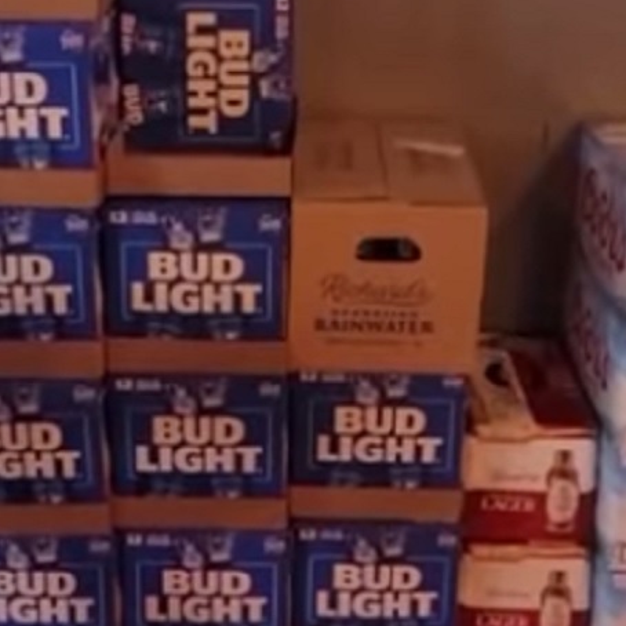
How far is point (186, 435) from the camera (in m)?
1.894
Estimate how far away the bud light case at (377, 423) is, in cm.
189.4
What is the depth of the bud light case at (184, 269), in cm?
181.8
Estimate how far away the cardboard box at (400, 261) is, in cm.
183.9
